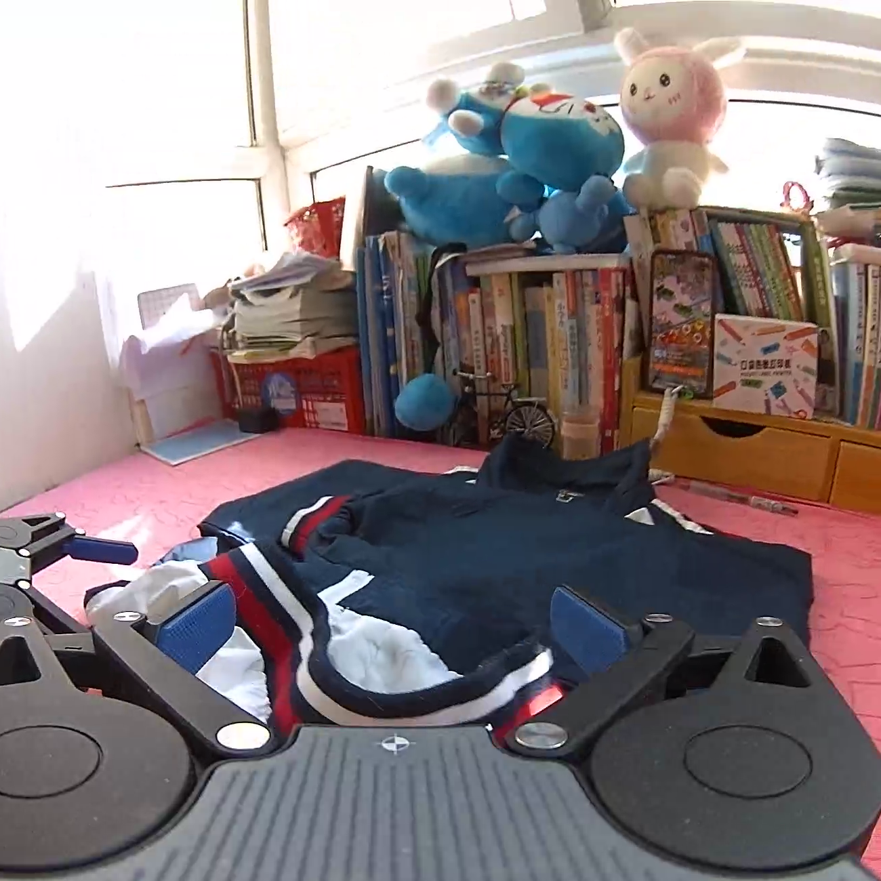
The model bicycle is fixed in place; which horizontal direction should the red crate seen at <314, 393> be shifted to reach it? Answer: right
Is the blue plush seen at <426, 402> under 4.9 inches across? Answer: yep
